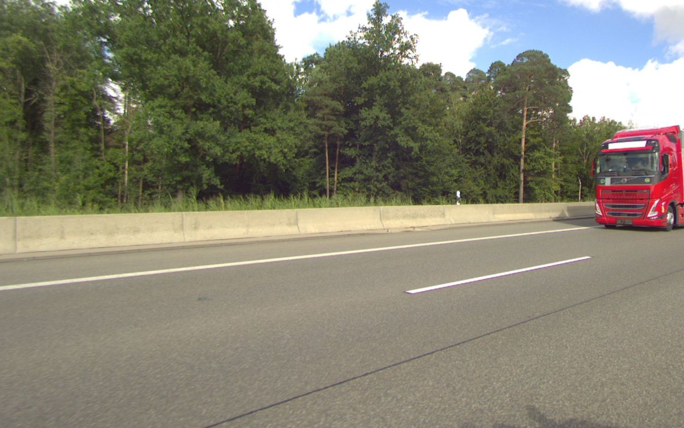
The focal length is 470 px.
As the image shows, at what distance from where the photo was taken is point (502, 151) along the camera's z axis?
2419 inches

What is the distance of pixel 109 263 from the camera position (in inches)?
365

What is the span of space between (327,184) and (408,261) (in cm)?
4369

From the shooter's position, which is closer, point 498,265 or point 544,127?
point 498,265

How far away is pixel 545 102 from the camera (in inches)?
2402

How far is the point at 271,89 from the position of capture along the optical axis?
33.5m

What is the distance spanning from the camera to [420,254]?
34.1ft

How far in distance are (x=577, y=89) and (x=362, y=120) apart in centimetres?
4186

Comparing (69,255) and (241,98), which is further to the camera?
(241,98)

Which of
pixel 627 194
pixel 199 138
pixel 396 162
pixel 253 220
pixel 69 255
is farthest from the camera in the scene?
pixel 396 162

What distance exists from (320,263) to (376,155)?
1582 inches

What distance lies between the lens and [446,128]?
61.2 meters

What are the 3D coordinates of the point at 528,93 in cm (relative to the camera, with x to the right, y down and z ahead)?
(2437, -1505, 5941)

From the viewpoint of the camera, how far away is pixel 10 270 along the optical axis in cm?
853

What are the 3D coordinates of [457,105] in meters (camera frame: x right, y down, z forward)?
(16.98, -15.30, 67.42)

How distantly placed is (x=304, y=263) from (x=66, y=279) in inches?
155

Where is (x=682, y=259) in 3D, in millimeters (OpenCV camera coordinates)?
(7377, 941, 9941)

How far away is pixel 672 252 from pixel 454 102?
60.3 m

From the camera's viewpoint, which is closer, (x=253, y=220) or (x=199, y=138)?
(x=253, y=220)

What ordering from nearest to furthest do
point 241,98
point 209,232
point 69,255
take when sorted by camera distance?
1. point 69,255
2. point 209,232
3. point 241,98

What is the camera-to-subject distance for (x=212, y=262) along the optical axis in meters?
9.33

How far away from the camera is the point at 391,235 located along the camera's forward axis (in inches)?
577

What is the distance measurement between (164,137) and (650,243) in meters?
21.1
